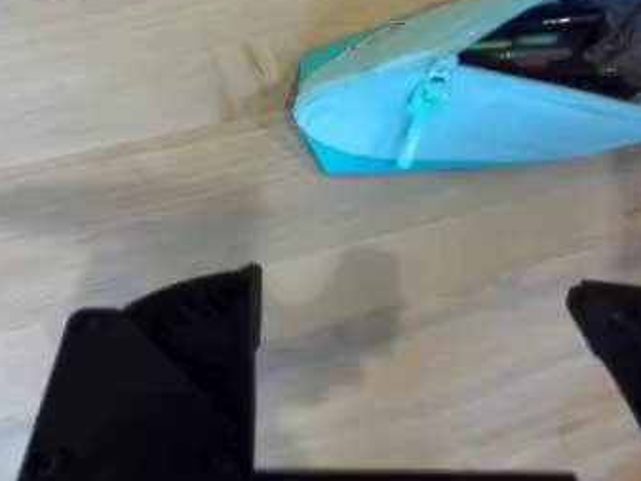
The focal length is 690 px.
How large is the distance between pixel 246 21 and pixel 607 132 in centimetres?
22.0

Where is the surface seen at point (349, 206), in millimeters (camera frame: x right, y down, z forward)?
(18, -22, 443)

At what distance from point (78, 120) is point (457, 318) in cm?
27.0

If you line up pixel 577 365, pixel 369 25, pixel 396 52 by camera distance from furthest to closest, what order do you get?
pixel 577 365 > pixel 369 25 > pixel 396 52

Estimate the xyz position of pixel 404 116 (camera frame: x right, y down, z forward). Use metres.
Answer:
(0.045, -0.068, 0.382)

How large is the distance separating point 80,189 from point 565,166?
32.1 cm

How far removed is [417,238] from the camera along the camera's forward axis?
0.456 m

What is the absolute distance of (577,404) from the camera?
1.605ft

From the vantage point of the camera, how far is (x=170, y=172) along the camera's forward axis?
1.347 feet

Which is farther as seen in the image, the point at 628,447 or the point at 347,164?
the point at 628,447

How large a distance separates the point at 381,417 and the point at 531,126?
0.200 m

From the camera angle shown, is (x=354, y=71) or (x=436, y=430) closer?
(x=354, y=71)

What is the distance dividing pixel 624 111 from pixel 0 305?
36.0 centimetres

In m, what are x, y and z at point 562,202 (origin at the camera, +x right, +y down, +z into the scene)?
(0.163, -0.026, 0.486)

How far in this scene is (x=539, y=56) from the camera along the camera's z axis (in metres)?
0.441

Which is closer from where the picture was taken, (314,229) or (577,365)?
(314,229)

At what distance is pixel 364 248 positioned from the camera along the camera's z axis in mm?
446

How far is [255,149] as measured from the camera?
426 millimetres

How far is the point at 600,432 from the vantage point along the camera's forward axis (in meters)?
0.495

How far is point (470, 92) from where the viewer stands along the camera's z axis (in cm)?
36.9

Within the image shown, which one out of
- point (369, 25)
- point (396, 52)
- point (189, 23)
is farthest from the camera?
point (369, 25)

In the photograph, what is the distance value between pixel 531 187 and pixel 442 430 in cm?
17.3

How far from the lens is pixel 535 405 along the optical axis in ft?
1.576
